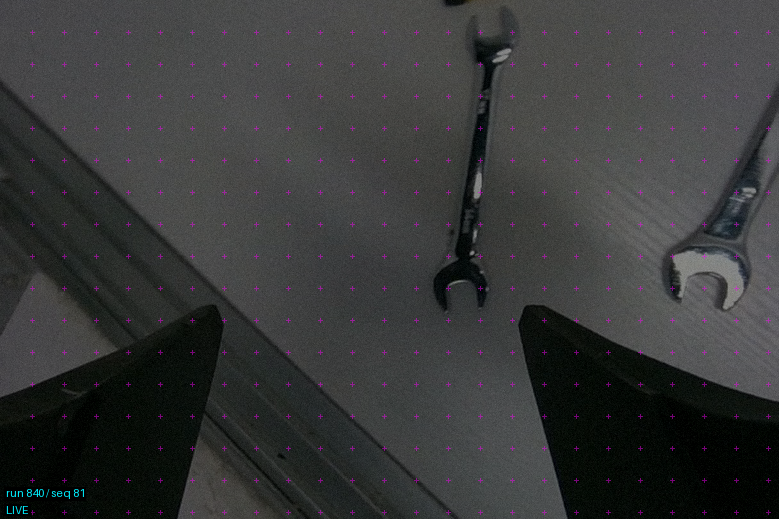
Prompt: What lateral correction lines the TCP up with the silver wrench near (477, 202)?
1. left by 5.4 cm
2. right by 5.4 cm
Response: 2. right by 5.4 cm

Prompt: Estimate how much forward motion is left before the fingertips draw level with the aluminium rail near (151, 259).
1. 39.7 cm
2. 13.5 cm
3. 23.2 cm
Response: 2. 13.5 cm

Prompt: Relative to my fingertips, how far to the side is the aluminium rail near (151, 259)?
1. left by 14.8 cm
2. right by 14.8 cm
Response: 1. left by 14.8 cm

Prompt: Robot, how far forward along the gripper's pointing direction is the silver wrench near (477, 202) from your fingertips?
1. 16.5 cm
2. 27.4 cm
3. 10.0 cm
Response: 3. 10.0 cm

